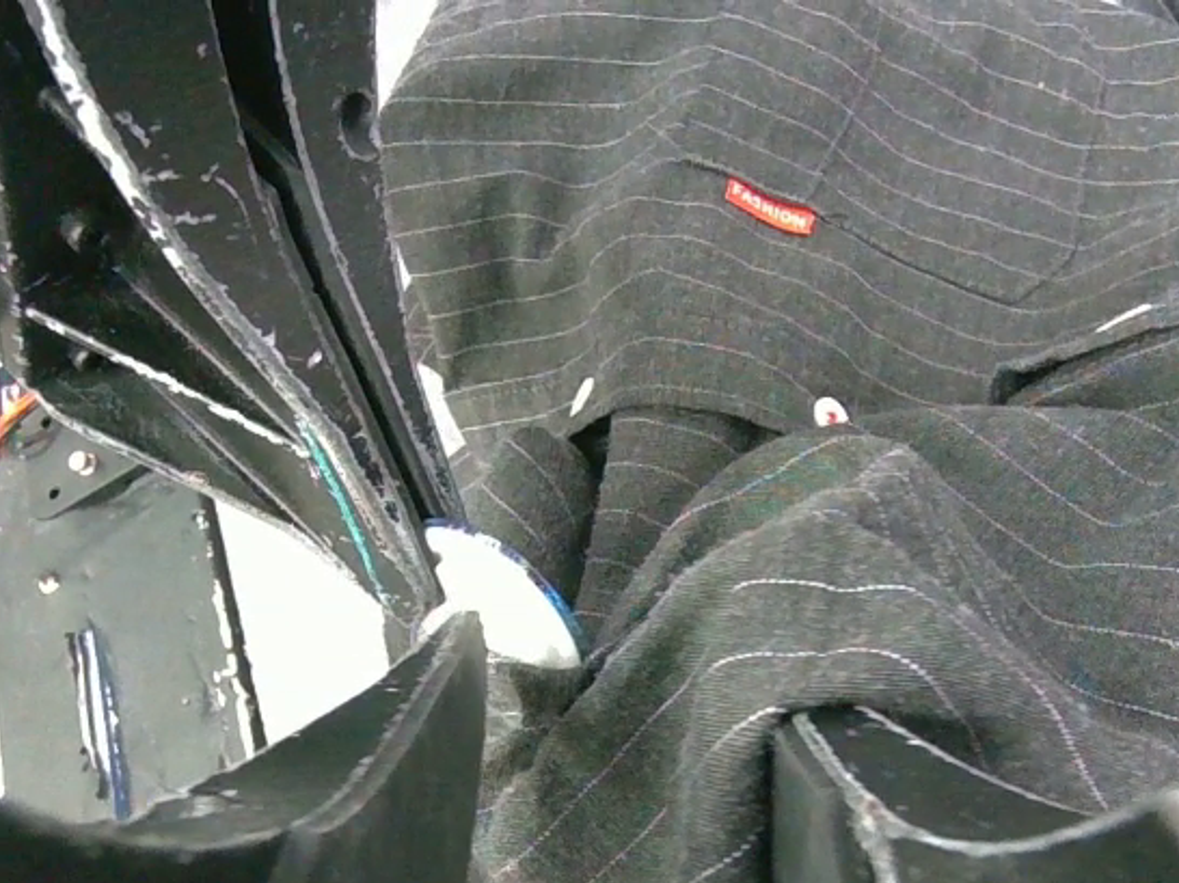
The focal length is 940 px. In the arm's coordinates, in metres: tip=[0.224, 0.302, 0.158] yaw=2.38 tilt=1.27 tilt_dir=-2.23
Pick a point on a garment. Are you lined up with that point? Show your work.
Garment: pixel (1136, 551)
Going straight down, the gripper lands at: (605, 631)
Error right in the picture ≈ 0.087 m
Error up in the picture ≈ 0.015 m
Picture right, in the arm's axes = (cos(yaw), sin(yaw)) = (cos(2.38), sin(2.38)) = (-0.724, 0.690)
Picture up, in the arm's axes = (-sin(yaw), cos(yaw)) = (-0.690, -0.724)
Move = error right × picture right + error up × picture up = 0.087 × (-0.724, 0.690) + 0.015 × (-0.690, -0.724) = (-0.073, 0.049) m
Target = tip + move = (0.224, 0.302) + (-0.073, 0.049) = (0.151, 0.351) m
Length of the move = √((-0.073)² + 0.049²) = 0.088 m
Lined up (within 0.02 m)? 0.088 ≥ 0.02, so no
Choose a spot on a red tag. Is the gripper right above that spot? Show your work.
Red tag: pixel (787, 216)
Going straight down, the gripper lands at: (605, 631)
Error right in the picture ≈ 0.030 m
Error up in the picture ≈ 0.118 m
Picture right, in the arm's axes = (cos(yaw), sin(yaw)) = (cos(2.38), sin(2.38)) = (-0.724, 0.690)
Picture up, in the arm's axes = (-sin(yaw), cos(yaw)) = (-0.690, -0.724)
Move = error right × picture right + error up × picture up = 0.030 × (-0.724, 0.690) + 0.118 × (-0.690, -0.724) = (-0.103, -0.065) m
Target = tip + move = (0.224, 0.302) + (-0.103, -0.065) = (0.121, 0.237) m
Length of the move = √((-0.103)² + (-0.065)²) = 0.122 m
Lined up (within 0.02 m)? 0.122 ≥ 0.02, so no
